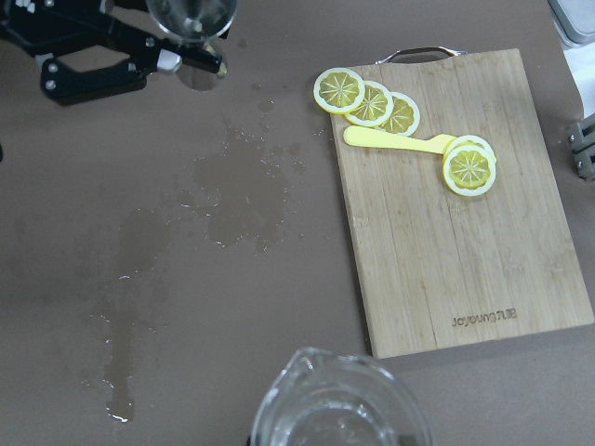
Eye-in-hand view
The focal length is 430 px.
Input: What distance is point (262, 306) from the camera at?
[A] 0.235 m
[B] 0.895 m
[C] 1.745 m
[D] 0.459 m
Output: D
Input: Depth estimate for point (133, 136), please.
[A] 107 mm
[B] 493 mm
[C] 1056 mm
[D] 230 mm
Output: B
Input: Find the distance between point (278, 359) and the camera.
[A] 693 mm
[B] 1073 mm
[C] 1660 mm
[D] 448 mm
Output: D
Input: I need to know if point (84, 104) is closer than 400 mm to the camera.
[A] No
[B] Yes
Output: A
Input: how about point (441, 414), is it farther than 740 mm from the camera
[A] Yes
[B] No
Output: B
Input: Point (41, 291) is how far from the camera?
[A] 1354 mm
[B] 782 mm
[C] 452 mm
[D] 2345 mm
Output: C
